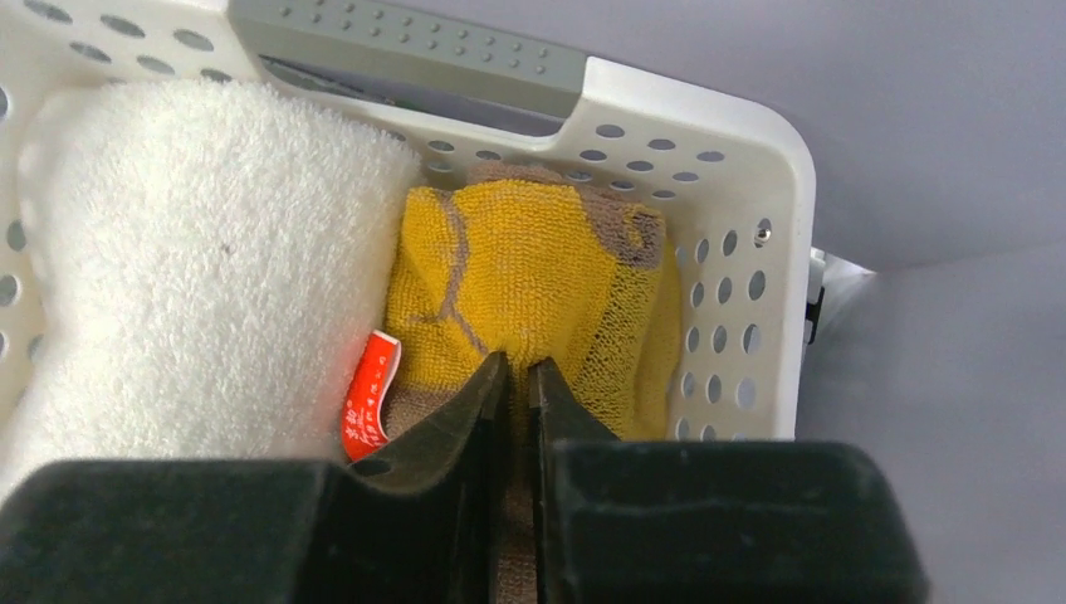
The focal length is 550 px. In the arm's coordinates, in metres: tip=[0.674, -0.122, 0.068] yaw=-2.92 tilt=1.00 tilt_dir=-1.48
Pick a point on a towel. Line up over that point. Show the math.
Towel: pixel (213, 195)
Going straight down, the gripper lands at: (521, 367)
Error right in the picture ≈ -0.075 m
Error up in the picture ≈ 0.039 m
Picture right, in the arm's axes = (cos(yaw), sin(yaw)) = (cos(-2.92), sin(-2.92)) = (-0.976, -0.220)
Picture up, in the arm's axes = (-sin(yaw), cos(yaw)) = (0.220, -0.976)
Move = error right × picture right + error up × picture up = -0.075 × (-0.976, -0.220) + 0.039 × (0.220, -0.976) = (0.082, -0.022) m
New position = tip + move = (0.674, -0.122) + (0.082, -0.022) = (0.756, -0.144) m
Length of the move = √(0.082² + (-0.022)²) = 0.085 m
Lined up to begin with (within 0.02 m)? 0.085 ≥ 0.02, so no
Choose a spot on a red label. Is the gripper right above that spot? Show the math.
Red label: pixel (379, 371)
Going straight down, the gripper lands at: (521, 367)
Error right in the picture ≈ -0.038 m
Error up in the picture ≈ -0.002 m
Picture right, in the arm's axes = (cos(yaw), sin(yaw)) = (cos(-2.92), sin(-2.92)) = (-0.976, -0.220)
Picture up, in the arm's axes = (-sin(yaw), cos(yaw)) = (0.220, -0.976)
Move = error right × picture right + error up × picture up = -0.038 × (-0.976, -0.220) + (-0.002) × (0.220, -0.976) = (0.037, 0.010) m
New position = tip + move = (0.674, -0.122) + (0.037, 0.010) = (0.711, -0.112) m
Length of the move = √(0.037² + 0.010²) = 0.038 m
Lined up (within 0.02 m)? 0.038 ≥ 0.02, so no
